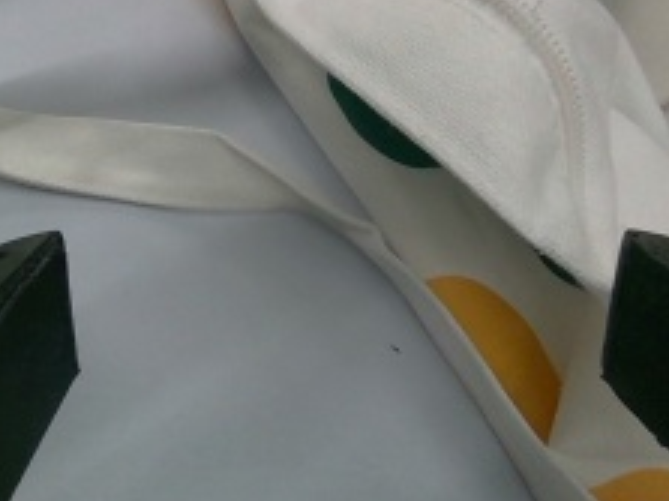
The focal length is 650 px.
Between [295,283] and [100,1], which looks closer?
[295,283]

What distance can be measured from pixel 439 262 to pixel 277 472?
0.236ft

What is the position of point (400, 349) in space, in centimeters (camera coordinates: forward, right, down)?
(18.7, 1.8, 2.8)

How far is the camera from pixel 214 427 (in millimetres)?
165

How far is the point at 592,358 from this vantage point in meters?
0.171

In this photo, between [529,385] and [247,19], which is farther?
[247,19]

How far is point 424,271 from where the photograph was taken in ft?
0.617

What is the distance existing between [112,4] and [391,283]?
0.134m

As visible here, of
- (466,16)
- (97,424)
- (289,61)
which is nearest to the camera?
(466,16)

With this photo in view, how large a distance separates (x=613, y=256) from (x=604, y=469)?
0.078m

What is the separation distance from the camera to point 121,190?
0.182 metres

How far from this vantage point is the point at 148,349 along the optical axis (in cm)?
16.8

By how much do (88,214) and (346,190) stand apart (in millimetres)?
78

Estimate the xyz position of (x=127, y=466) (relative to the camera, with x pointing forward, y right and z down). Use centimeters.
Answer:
(15.5, -5.0, 5.2)

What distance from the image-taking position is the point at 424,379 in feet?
0.609

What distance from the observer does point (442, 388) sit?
0.610ft

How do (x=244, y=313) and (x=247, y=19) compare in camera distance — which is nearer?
(x=244, y=313)

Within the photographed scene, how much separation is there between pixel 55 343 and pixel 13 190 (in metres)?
0.110

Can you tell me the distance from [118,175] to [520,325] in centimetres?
12.0

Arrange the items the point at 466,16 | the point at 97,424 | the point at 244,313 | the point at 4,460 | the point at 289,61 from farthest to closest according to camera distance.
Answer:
1. the point at 289,61
2. the point at 244,313
3. the point at 97,424
4. the point at 466,16
5. the point at 4,460

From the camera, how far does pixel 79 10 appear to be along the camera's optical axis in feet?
0.692

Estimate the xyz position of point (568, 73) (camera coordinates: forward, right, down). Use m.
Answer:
(0.118, 0.041, -0.032)

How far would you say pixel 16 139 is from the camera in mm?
176
